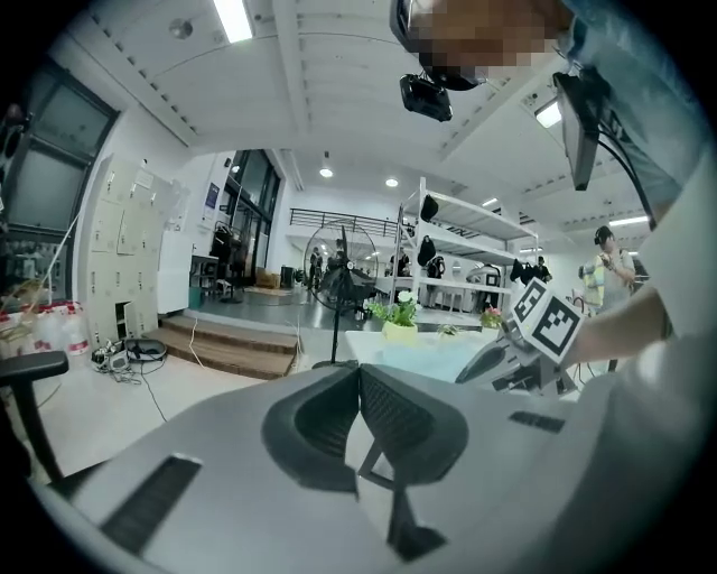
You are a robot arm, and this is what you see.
Checking: how far is the point at (x=403, y=130) from the point at (x=238, y=212)?
A) 174 cm
B) 275 cm
C) 432 cm
D) 111 cm
-> C
The point at (x=232, y=158) or the point at (x=403, y=130): which one is farther away from the camera?
A) the point at (x=403, y=130)
B) the point at (x=232, y=158)
-> B
Verify: the point at (x=238, y=212) has smaller depth from the camera than the point at (x=301, y=359).
A) No
B) Yes
-> A
Which is the closer of the two, the point at (x=334, y=155) or the point at (x=459, y=139)?
A) the point at (x=334, y=155)
B) the point at (x=459, y=139)
-> B
How far does the point at (x=273, y=158) lie from the point of view of this shot?
A) 216 cm
B) 2205 cm
C) 469 cm
D) 1017 cm
-> C
For the log: distance between the point at (x=273, y=158) and the point at (x=232, y=158)?
A) 145 cm
B) 268 cm
-> B
